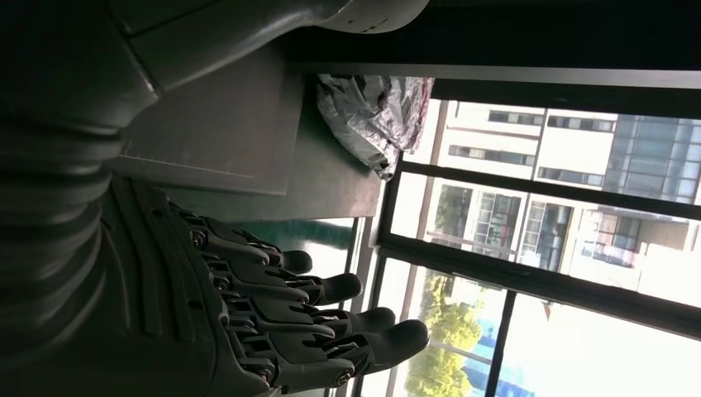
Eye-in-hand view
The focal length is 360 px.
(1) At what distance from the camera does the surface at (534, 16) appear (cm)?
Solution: The camera sees the surface at (534, 16) at a depth of 30.3 centimetres.
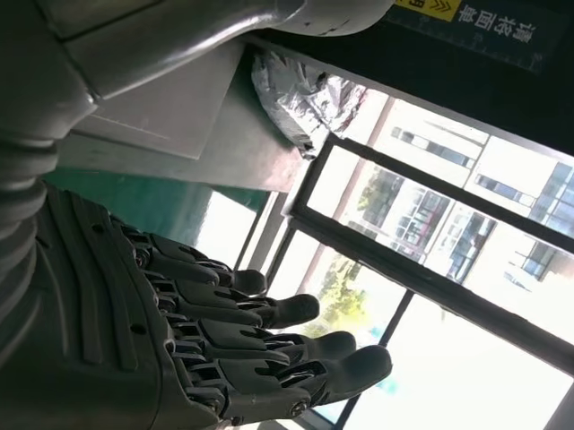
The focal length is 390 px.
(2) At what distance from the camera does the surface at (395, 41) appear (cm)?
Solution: The camera sees the surface at (395, 41) at a depth of 36.2 centimetres.
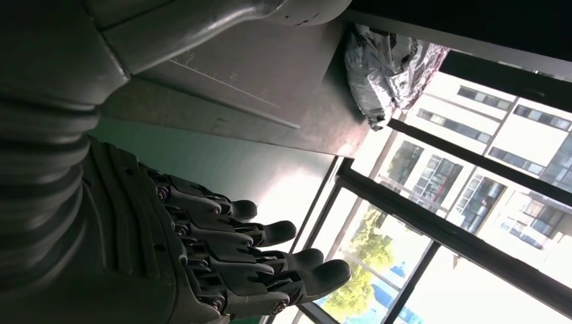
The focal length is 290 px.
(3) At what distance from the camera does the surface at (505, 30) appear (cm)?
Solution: The camera sees the surface at (505, 30) at a depth of 26.8 centimetres.
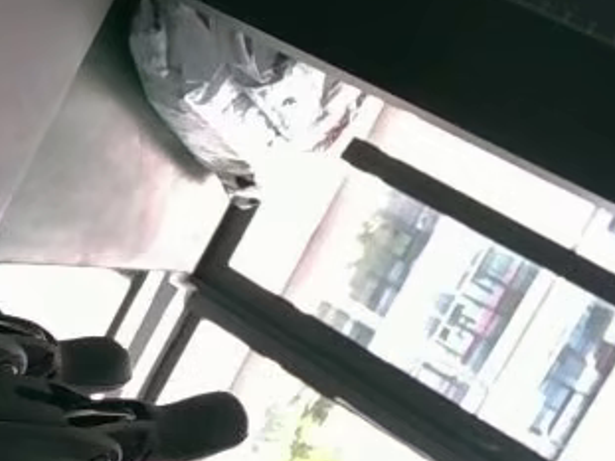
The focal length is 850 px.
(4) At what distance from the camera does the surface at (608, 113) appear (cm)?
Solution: The camera sees the surface at (608, 113) at a depth of 34.8 centimetres.
